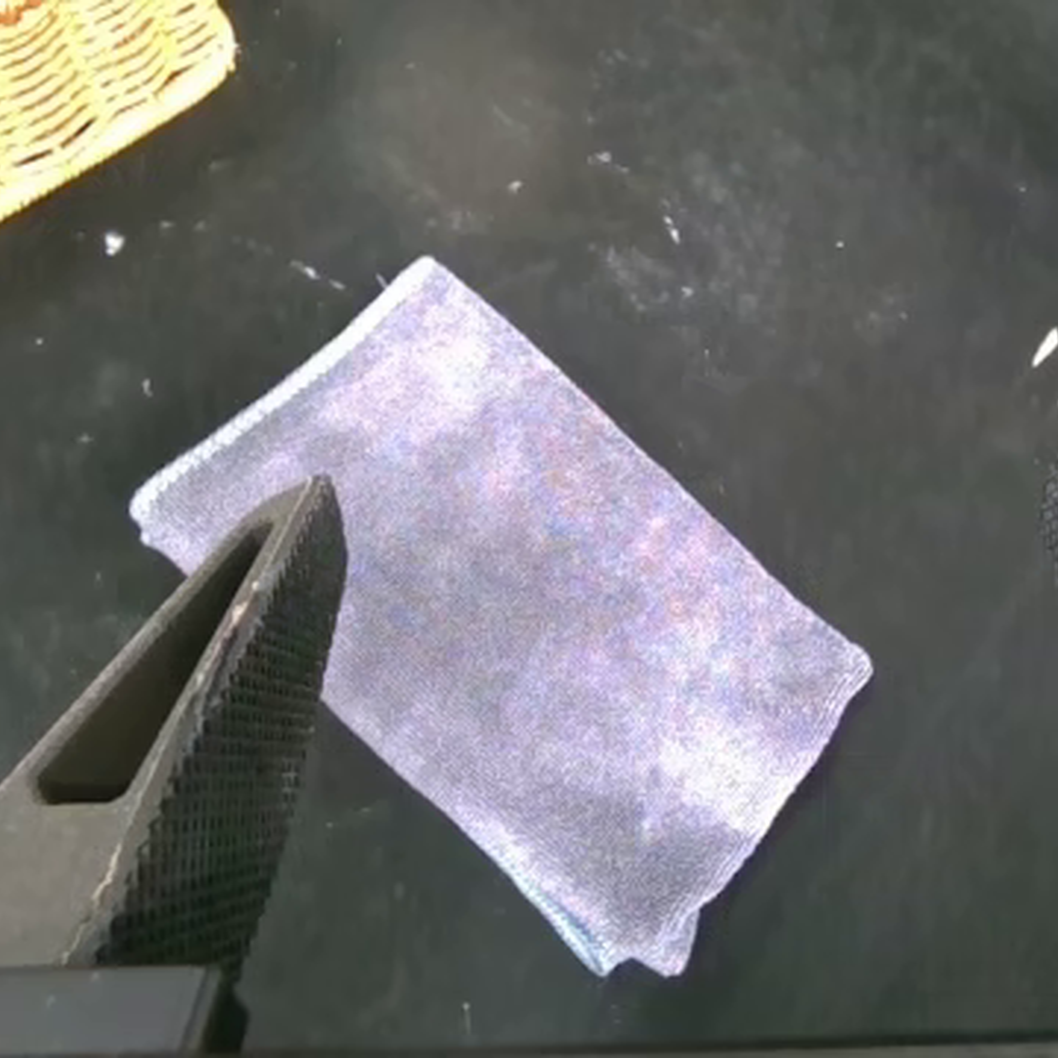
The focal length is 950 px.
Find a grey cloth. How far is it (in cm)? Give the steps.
Position in the image: (592, 680)
Endpoints: (283, 384), (756, 838)
Apparent size = sqrt((756 - 283)^2 + (838 - 384)^2) = 656 px
Actual size ≈ 17.8 cm
Distance from the camera = focal length * actual size / apparent size = 950 * 17.8 / 656 = 25.8 cm
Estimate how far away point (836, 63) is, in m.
0.378
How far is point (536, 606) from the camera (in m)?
0.256
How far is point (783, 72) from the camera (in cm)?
36.8
